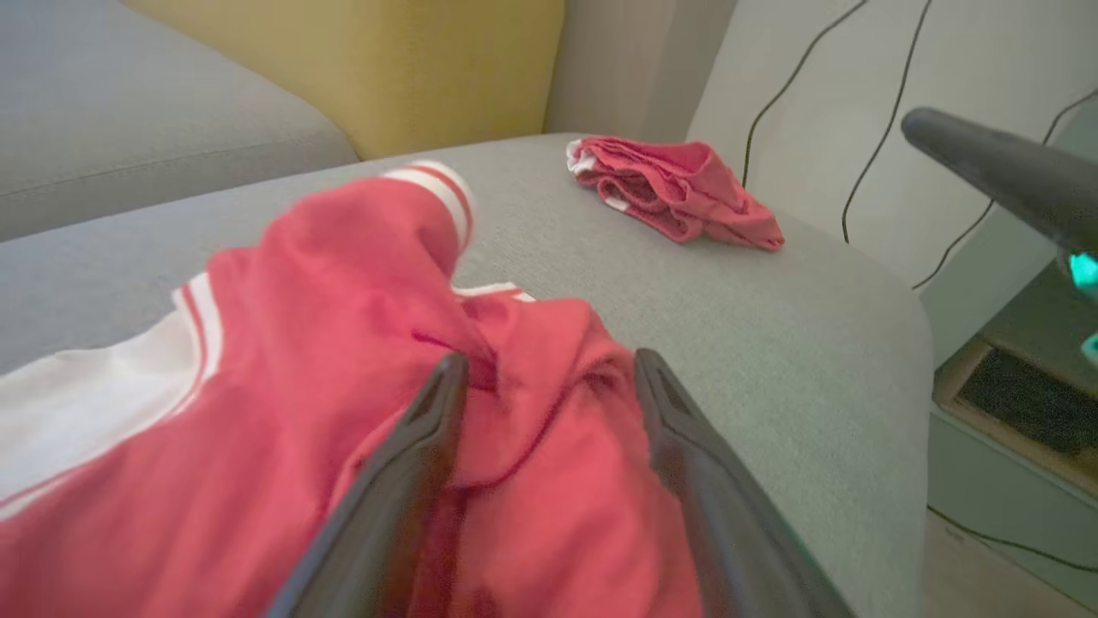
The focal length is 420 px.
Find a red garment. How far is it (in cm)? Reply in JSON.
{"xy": [669, 183], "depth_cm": 31.3}
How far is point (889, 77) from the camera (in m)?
0.560
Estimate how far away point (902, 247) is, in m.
0.641
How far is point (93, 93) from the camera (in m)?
0.390
